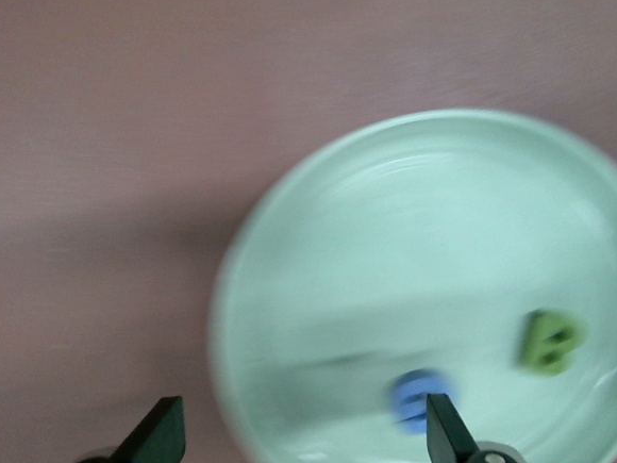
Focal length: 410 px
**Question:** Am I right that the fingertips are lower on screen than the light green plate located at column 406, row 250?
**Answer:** Yes.

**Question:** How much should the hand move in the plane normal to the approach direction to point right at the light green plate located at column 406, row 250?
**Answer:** Shift 4.6 centimetres to the right and 5.7 centimetres up.

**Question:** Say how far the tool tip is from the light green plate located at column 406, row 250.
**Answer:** Estimated at 8.0 centimetres.

